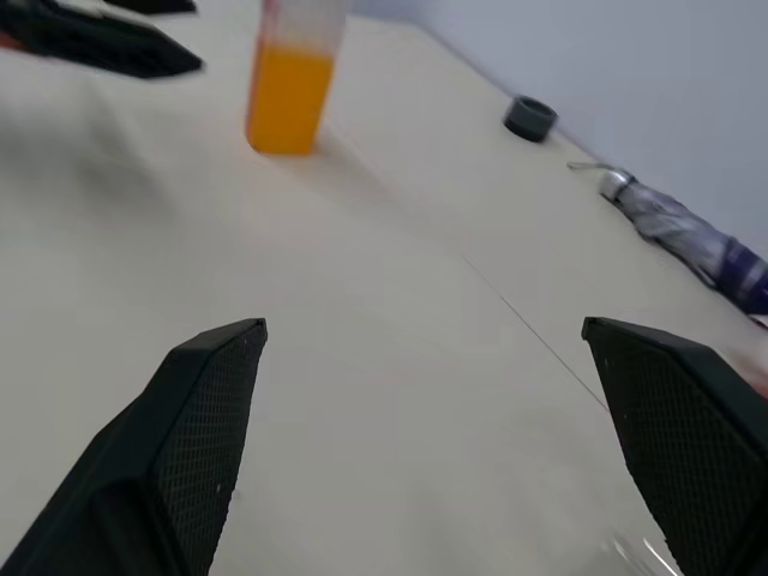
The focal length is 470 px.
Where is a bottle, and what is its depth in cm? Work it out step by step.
Position in the image: (293, 84)
Edge pixels: (253, 69), (331, 81)
Size in the image = √((331 - 253)² + (81 - 69)²) = 79 px
True size ≈ 6.2 cm
Depth = focal length × true size / size in the image = 470 × 6.2 / 79 = 36.9 cm
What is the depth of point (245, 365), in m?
0.090
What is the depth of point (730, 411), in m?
0.063
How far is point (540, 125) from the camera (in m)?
0.628
